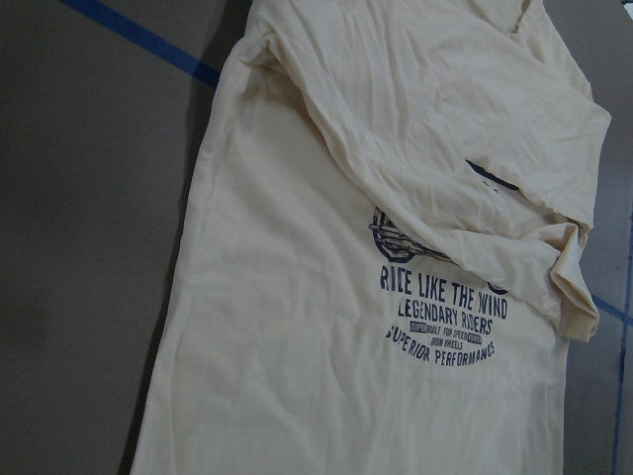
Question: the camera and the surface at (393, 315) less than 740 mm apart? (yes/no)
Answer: yes

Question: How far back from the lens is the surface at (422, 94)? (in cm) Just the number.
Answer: 34.5

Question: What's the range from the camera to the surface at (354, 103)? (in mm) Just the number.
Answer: 305

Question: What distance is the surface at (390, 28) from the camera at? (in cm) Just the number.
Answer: 32.7

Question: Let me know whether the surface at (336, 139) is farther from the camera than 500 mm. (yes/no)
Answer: no

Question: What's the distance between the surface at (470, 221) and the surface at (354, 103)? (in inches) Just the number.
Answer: 5.3

